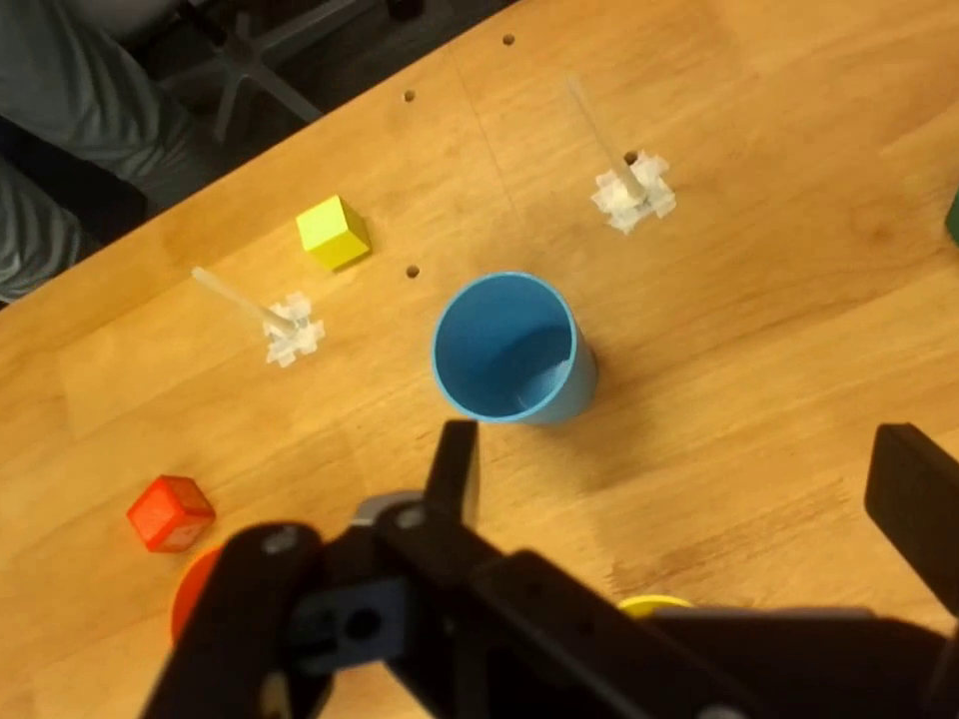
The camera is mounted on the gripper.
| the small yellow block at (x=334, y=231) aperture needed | 4.2 centimetres. |
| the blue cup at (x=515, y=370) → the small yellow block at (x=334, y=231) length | 15.6 centimetres. |
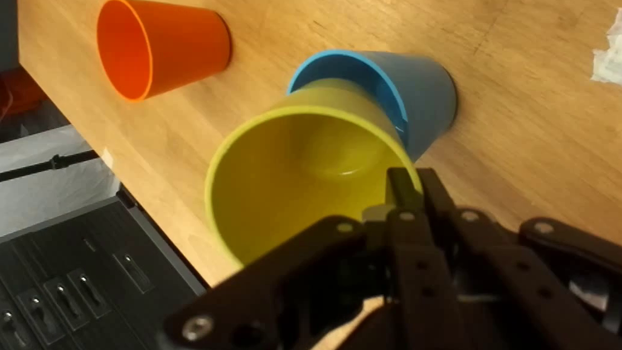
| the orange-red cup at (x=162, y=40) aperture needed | 6.5 centimetres. |
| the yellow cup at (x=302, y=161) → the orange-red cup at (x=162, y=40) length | 16.4 centimetres. |
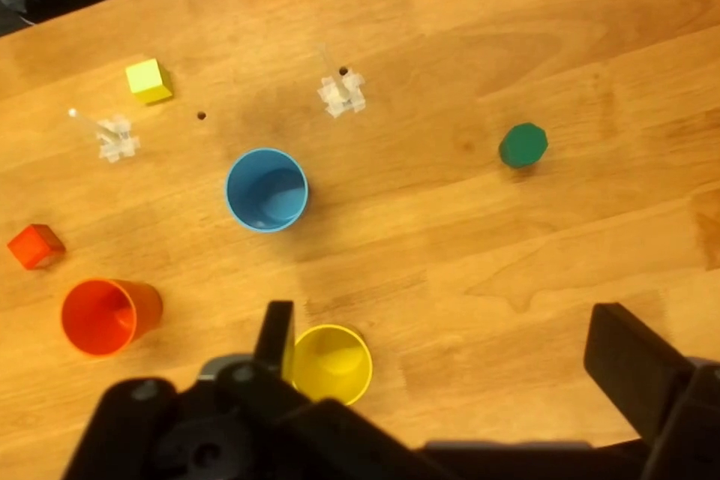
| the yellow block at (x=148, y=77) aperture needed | 4.2 centimetres. |
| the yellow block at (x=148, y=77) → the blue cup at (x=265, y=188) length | 16.3 centimetres. |
